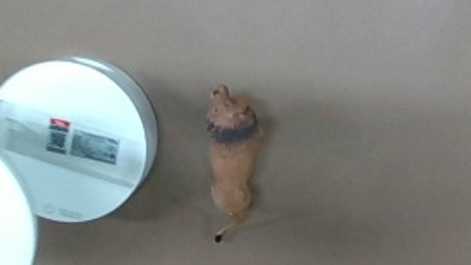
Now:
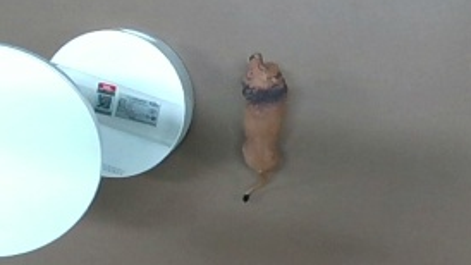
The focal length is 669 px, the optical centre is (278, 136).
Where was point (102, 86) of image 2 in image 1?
[54, 122]
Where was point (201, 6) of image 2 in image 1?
[162, 29]
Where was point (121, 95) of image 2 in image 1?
[75, 131]
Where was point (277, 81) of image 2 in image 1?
[245, 118]
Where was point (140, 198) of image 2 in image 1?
[103, 240]
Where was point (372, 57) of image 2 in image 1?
[352, 82]
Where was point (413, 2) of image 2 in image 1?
[397, 21]
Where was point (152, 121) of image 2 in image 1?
[111, 159]
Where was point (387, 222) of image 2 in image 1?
[373, 260]
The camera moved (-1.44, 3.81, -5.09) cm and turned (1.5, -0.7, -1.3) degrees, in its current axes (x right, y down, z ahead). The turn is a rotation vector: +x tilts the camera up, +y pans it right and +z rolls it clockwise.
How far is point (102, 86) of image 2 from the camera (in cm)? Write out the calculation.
Same point in image 1: (54, 122)
Lens distortion: small
With the camera's turn undone = (54, 122) rotated by (-1.5, 0.7, 1.3) degrees = (63, 135)
Parallax in y = 135 - 86 = 49 px
Pixels from centre = 135 - 136 = -1 px
Depth = (focal length * move down - pixels from centre * move ahead) / parallax = (669 * 3.81 - (-1) * (-5.09)) / 49 = (2548.89 - 5.09) / 49 = 2543.8 / 49 = 51.9 cm
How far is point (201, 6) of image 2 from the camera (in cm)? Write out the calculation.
Same point in image 1: (162, 29)
Lens distortion: small
With the camera's turn undone = (162, 29) rotated by (-1.5, 0.7, 1.3) degrees = (173, 45)
Parallax in y = 45 - 6 = 39 px
Pixels from centre = 45 - 136 = -91 px
Depth = (focal length * move down - pixels from centre * move ahead) / parallax = (669 * 3.81 - (-91) * (-5.09)) / 39 = (2548.89 - 463.19) / 39 = 2085.7 / 39 = 53.5 cm
